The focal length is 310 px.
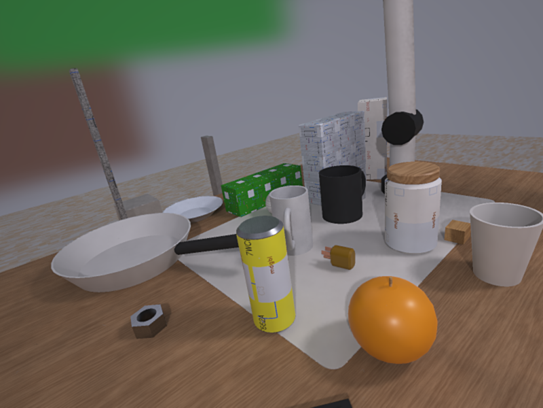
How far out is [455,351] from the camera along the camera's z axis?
31.2cm

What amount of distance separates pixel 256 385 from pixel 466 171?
2.489 ft

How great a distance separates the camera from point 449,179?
29.54 inches

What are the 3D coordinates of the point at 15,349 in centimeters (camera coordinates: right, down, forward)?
(-33.6, 19.1, 40.2)

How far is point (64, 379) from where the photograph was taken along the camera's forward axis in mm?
346

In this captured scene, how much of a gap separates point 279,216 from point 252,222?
0.162m

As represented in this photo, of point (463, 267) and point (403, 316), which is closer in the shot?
point (403, 316)

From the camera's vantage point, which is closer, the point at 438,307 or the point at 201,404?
the point at 201,404

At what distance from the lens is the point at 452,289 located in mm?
396

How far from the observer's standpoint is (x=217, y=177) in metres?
2.599

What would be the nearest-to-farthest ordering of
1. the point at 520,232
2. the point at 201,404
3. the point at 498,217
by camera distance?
the point at 201,404 < the point at 520,232 < the point at 498,217

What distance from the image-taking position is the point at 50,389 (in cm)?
33.6

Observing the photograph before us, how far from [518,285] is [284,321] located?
300 millimetres

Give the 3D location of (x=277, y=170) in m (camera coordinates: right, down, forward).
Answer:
(0.015, -0.086, 0.784)

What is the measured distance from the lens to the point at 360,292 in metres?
0.310

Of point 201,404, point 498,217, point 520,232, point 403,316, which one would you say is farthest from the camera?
point 498,217

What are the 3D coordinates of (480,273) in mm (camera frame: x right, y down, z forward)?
(274, 91, 401)

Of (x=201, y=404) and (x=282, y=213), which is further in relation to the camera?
(x=282, y=213)

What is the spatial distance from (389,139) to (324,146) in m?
0.143

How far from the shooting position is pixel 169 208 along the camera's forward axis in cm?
77.4

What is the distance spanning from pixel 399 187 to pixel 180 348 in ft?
1.190

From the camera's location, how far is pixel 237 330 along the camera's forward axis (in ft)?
1.245

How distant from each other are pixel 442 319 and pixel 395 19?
0.535 m
